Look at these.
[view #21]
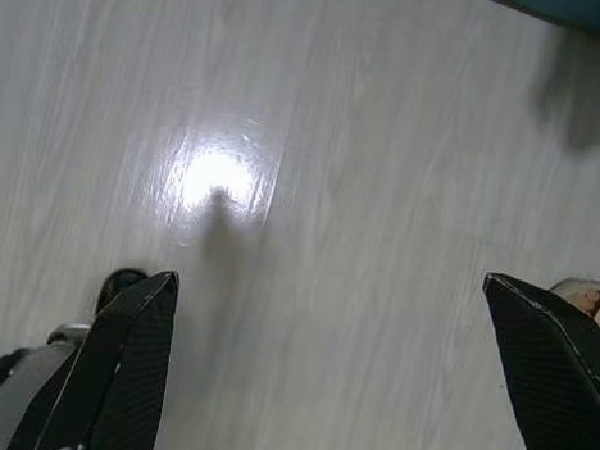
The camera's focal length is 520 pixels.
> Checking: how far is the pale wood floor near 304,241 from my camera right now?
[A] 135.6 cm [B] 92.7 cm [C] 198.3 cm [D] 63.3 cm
D
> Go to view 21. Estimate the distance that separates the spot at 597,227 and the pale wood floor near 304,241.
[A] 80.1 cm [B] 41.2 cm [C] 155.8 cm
B
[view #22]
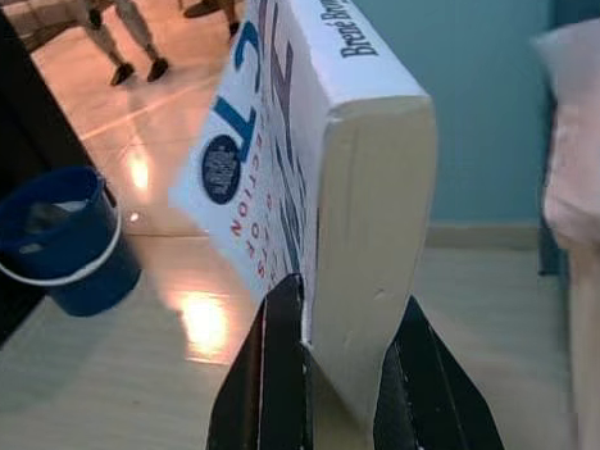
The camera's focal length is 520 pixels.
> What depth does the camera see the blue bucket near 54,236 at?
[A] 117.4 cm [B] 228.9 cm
A
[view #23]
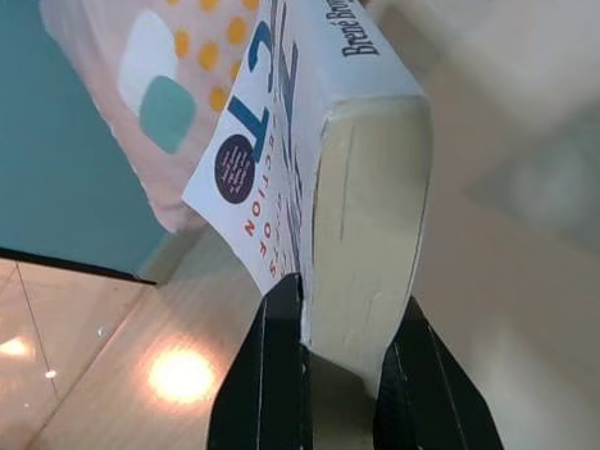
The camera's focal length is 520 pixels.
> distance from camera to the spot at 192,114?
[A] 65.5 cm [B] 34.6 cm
B
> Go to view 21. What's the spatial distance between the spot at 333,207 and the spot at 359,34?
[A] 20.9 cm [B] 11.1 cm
A
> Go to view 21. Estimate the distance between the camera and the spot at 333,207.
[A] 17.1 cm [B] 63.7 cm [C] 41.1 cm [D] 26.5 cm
B
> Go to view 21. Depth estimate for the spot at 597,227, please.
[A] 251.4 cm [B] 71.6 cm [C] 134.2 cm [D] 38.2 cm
B
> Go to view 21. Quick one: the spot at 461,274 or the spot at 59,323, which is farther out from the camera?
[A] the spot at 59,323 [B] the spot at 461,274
B
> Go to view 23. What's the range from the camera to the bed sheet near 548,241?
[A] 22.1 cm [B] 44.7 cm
A
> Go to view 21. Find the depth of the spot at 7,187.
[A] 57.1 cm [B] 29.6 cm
A
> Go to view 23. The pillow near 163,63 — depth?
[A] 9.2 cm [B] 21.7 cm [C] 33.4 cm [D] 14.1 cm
C
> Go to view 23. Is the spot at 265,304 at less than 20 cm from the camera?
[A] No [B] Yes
B
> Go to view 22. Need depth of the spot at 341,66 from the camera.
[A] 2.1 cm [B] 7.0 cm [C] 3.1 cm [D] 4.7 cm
B
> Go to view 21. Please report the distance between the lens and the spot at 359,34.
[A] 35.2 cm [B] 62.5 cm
B
